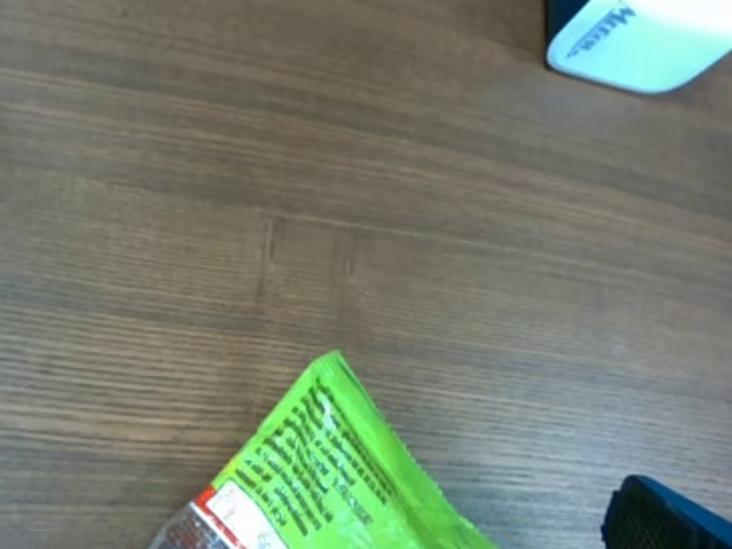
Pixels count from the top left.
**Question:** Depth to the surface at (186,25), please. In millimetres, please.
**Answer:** roughly 272 millimetres

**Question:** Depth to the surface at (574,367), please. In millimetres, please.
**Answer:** roughly 317 millimetres

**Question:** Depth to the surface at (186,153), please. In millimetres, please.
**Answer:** roughly 260 millimetres

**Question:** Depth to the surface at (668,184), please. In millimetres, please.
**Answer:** roughly 370 millimetres

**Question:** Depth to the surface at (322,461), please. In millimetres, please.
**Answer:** roughly 229 millimetres

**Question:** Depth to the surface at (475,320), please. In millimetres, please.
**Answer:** roughly 300 millimetres

